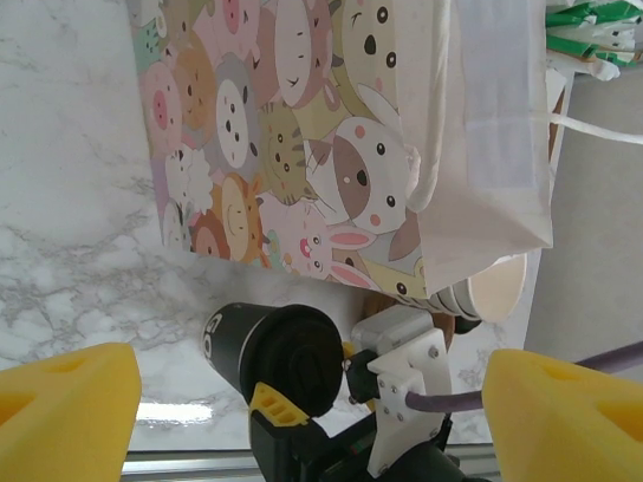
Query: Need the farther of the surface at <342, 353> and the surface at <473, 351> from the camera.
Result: The surface at <473, 351>
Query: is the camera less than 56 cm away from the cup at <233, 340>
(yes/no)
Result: Yes
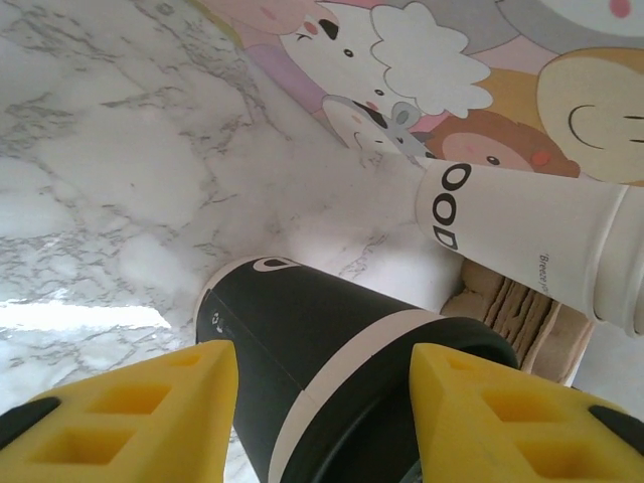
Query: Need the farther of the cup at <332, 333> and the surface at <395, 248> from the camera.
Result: The surface at <395, 248>
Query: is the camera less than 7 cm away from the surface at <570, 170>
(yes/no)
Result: No
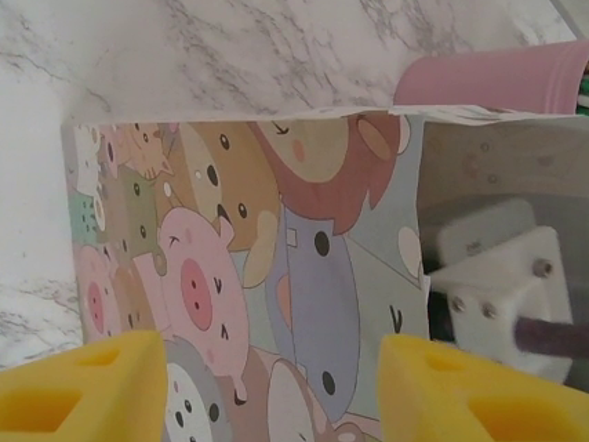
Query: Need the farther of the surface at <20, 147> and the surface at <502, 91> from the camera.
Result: The surface at <502, 91>
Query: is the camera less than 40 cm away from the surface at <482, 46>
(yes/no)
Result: No
